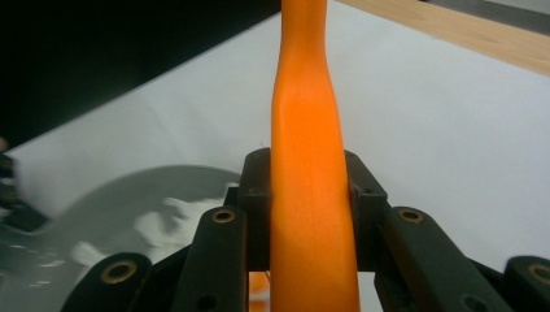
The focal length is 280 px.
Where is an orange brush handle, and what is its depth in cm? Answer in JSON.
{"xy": [314, 267], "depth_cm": 7.1}
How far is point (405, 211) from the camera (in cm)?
7.3
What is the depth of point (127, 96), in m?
0.326
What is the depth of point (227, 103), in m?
0.293
